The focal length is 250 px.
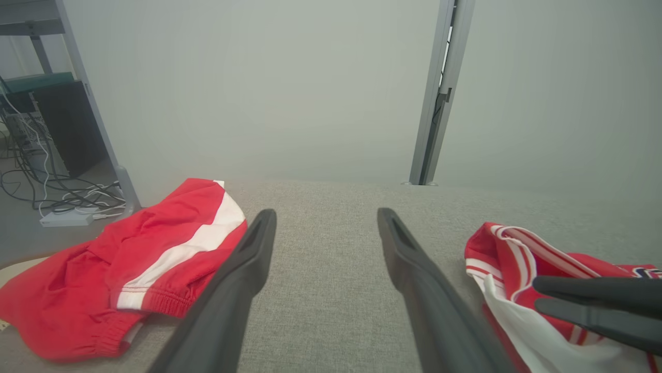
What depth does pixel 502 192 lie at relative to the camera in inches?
17.03

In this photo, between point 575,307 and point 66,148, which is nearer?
point 575,307

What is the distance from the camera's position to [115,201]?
43.07 inches

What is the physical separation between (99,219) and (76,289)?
1.074 m

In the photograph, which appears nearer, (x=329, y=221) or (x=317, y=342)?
(x=317, y=342)

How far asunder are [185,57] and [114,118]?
333 millimetres

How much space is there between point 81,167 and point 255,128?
4.516 ft

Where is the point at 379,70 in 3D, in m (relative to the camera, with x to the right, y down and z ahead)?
(0.121, -0.312, 0.614)

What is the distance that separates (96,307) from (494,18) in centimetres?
81.4

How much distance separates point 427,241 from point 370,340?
0.470ft

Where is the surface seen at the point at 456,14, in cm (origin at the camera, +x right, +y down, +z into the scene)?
(28.3, -41.2, 55.3)

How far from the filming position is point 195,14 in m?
0.601

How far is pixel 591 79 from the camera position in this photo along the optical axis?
1.857ft

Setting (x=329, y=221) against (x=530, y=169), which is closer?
(x=329, y=221)

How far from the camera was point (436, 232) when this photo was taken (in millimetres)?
313

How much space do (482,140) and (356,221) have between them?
0.537 meters

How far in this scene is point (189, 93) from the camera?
699 mm

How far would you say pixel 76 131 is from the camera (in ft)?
4.522

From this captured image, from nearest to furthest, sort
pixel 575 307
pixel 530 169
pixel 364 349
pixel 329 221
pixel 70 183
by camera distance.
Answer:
1. pixel 575 307
2. pixel 364 349
3. pixel 329 221
4. pixel 530 169
5. pixel 70 183

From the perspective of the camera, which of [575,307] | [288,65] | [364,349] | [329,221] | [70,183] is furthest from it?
[70,183]

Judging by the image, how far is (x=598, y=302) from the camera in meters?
0.124

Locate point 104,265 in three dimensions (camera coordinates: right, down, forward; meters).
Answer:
(-0.224, 0.066, 0.244)

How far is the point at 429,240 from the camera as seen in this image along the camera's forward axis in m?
0.298
